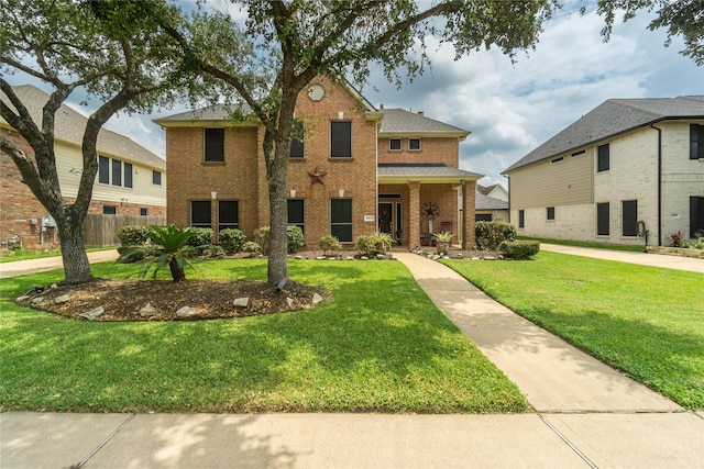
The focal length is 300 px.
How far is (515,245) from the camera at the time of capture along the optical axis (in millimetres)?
11672

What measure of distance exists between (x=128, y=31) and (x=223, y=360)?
5.88 meters

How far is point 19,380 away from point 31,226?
55.3 ft

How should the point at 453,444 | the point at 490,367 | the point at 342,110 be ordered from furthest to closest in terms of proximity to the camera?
1. the point at 342,110
2. the point at 490,367
3. the point at 453,444

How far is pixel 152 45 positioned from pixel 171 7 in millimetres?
859

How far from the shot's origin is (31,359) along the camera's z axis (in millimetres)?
3510

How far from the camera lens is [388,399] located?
2.78 m

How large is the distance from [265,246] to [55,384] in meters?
9.40

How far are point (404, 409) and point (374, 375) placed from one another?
553 millimetres

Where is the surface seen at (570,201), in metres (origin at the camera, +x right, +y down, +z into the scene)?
(15.31, -2.31, 21.30)

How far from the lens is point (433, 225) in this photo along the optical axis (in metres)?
16.8

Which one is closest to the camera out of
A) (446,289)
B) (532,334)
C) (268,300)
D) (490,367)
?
(490,367)

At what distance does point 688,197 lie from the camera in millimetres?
15406

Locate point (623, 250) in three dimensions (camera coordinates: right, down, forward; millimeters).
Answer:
(13584, 827, 15219)

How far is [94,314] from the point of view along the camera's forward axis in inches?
203

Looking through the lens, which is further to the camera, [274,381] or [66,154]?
[66,154]

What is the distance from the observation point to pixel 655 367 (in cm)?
344

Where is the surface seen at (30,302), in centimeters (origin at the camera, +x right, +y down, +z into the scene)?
(-635, 135, 600)

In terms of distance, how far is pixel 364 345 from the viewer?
3941mm

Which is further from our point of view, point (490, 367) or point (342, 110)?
point (342, 110)

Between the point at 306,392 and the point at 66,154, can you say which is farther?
the point at 66,154

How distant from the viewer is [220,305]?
5508 mm

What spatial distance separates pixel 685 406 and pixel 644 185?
18.9 m
